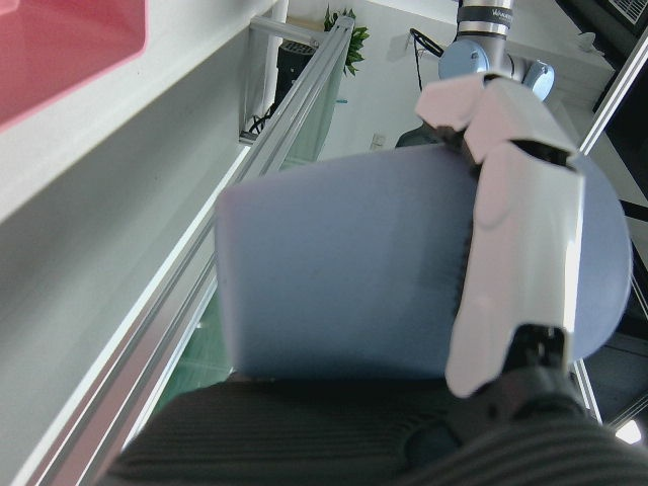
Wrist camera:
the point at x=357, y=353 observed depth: 11 cm
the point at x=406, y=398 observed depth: 10 cm
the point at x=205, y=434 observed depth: 8 cm
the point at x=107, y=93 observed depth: 53 cm
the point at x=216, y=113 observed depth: 92 cm
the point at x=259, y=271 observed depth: 11 cm
